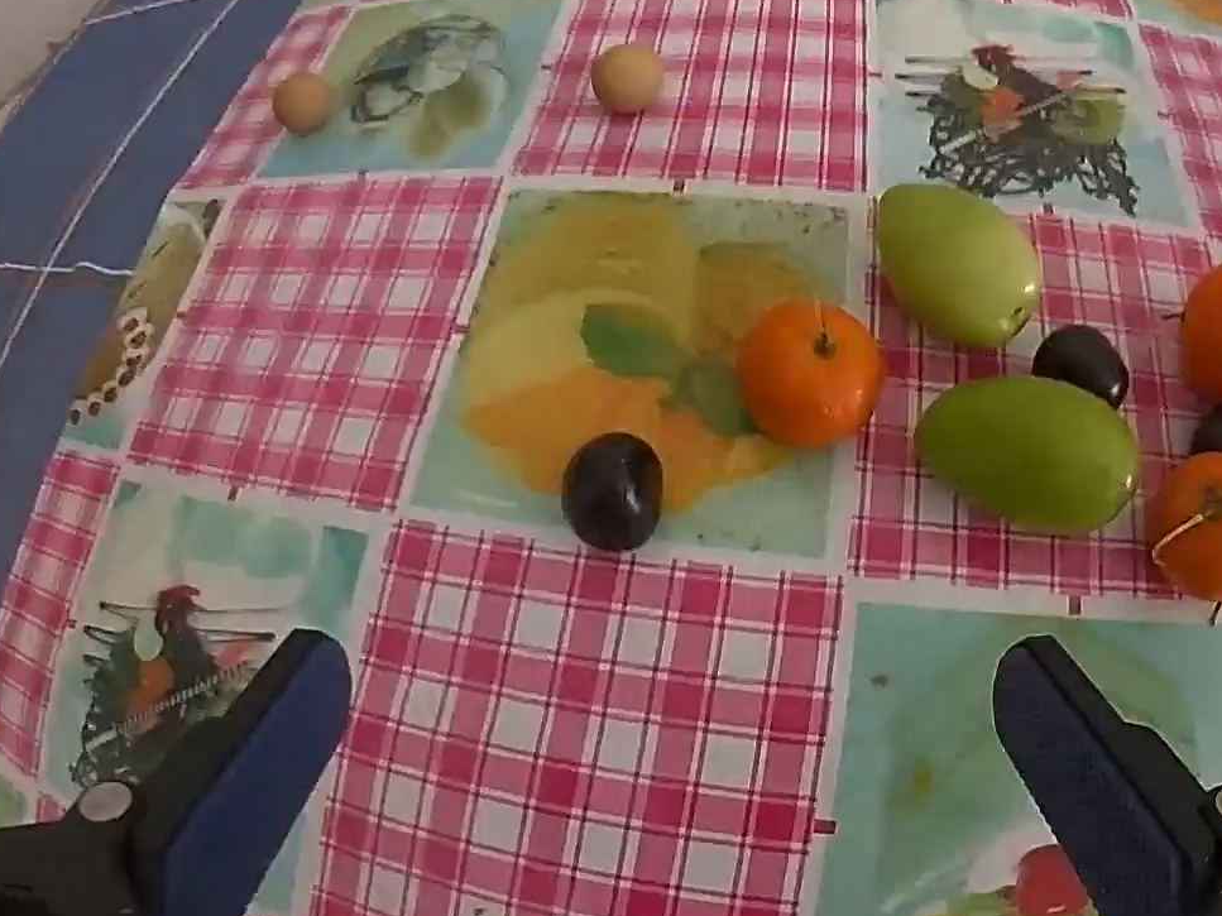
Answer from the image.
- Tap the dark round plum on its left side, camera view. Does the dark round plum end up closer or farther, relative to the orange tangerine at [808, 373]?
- closer
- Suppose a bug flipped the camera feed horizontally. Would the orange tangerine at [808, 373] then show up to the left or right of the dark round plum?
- left
